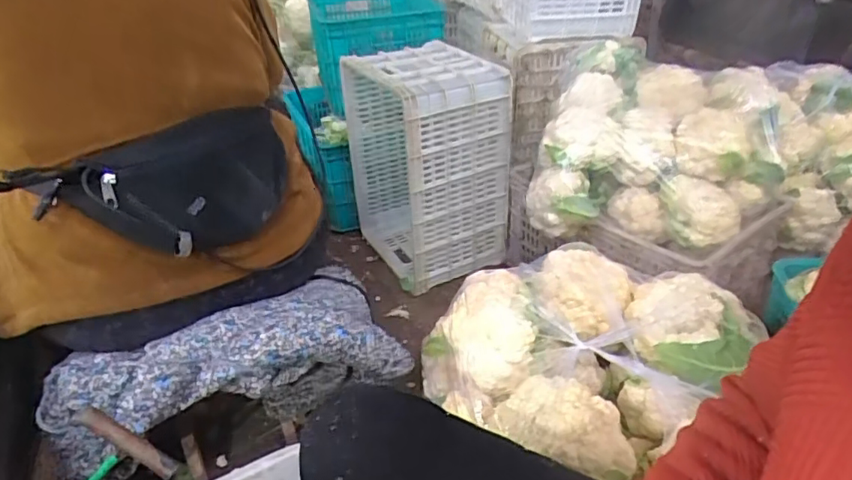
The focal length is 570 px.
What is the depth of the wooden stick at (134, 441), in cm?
59.9
